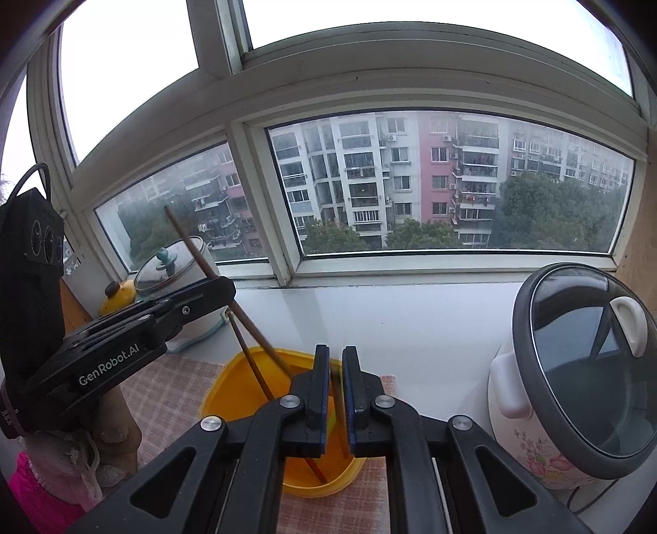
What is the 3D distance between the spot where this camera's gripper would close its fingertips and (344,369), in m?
0.028

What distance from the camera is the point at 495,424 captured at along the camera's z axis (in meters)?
0.207

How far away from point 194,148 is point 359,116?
30.3cm

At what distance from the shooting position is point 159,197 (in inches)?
19.50

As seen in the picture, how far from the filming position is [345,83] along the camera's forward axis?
0.255m

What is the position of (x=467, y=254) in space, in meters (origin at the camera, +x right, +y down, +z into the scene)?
(0.283, -0.064, 0.466)

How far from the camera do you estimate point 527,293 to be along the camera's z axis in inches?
8.11

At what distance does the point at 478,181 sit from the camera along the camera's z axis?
0.371 metres

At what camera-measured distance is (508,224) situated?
16.09 inches

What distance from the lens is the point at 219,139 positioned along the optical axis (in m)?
0.364

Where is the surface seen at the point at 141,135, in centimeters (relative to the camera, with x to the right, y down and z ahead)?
(-36.8, -29.3, 32.2)

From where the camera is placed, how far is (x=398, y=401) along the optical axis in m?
0.078

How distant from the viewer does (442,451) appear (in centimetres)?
6.1

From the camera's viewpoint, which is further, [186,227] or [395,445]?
[186,227]

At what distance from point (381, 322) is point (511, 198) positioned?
1.147ft

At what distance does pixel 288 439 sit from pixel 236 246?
0.562m

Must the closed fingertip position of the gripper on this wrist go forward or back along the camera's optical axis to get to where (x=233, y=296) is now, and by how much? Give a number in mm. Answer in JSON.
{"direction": "forward", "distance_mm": 28}

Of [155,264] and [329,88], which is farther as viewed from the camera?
[155,264]

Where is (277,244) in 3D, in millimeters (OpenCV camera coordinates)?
(-105, -81, 484)

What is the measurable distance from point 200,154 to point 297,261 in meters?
0.312

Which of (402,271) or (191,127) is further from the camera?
(402,271)

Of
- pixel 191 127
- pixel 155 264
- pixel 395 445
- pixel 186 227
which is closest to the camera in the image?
pixel 395 445

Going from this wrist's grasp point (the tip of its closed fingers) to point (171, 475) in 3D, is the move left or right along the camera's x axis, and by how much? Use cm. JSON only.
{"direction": "left", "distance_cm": 4.5}

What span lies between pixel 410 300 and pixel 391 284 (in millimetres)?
57

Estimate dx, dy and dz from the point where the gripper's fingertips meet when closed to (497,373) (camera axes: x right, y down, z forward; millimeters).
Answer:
(150, 43, 54)

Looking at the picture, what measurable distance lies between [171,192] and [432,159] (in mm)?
562

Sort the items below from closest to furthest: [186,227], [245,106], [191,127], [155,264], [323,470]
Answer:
[323,470]
[245,106]
[191,127]
[155,264]
[186,227]
